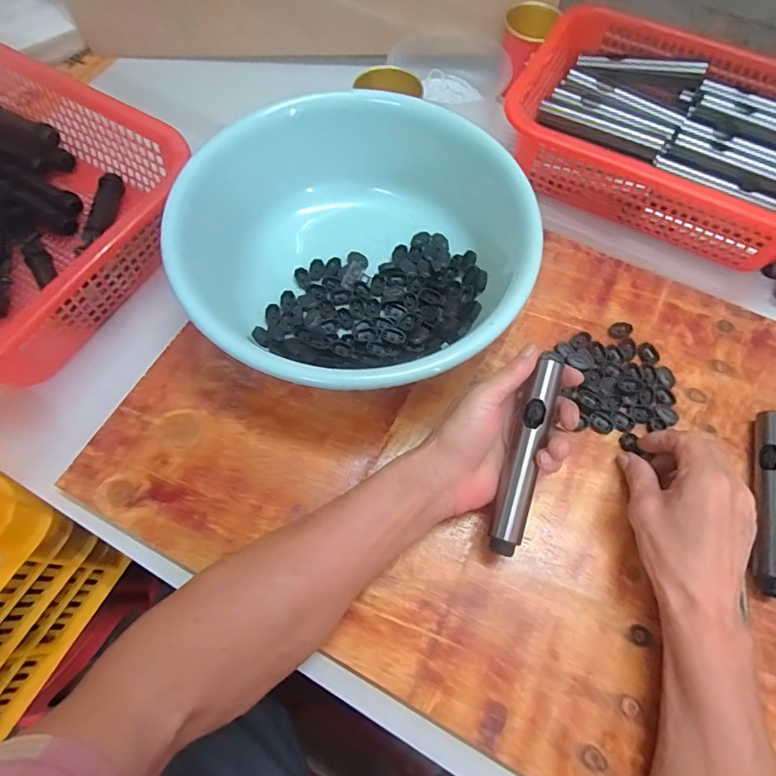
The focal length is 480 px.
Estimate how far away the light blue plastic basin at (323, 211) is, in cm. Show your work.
Edge pixels: (161, 240), (543, 240)
Physical size: about 34.1 cm
Size in the image = 543 - 161 = 382 px
Depth = focal length * physical size / size in the image = 480 * 34.1 / 382 = 42.8 cm
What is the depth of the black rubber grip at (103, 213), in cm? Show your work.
Edge pixels: (107, 172), (80, 253)
Physical size: about 9.3 cm
Size in the image = sqrt((107 - 80)^2 + (253 - 172)^2) = 85 px
Depth = focal length * physical size / size in the image = 480 * 9.3 / 85 = 52.5 cm
